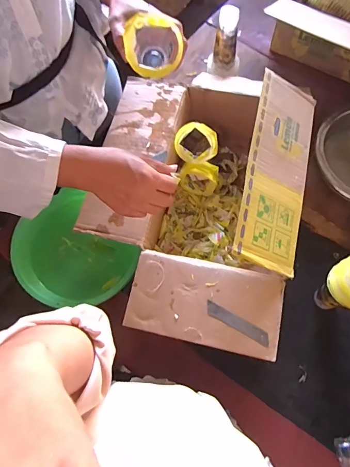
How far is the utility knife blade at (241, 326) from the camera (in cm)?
49.8
